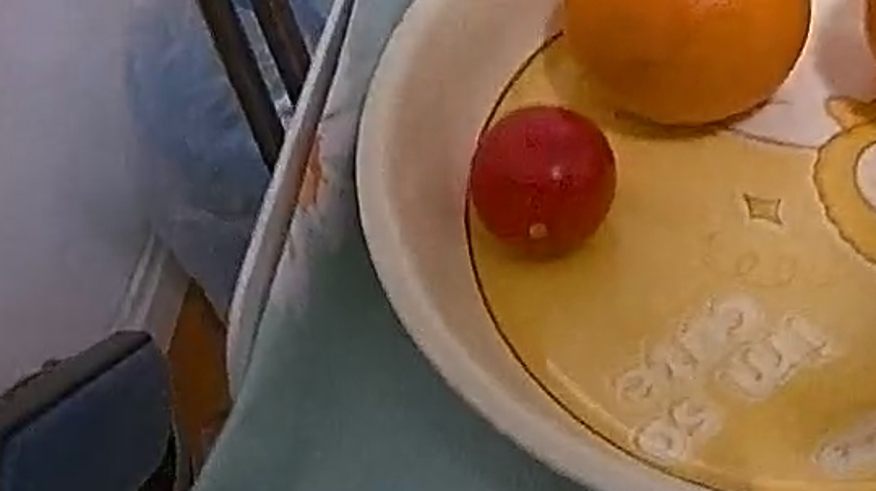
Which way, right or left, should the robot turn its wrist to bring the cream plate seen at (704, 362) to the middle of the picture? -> right
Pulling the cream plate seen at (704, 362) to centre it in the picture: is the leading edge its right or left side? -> left
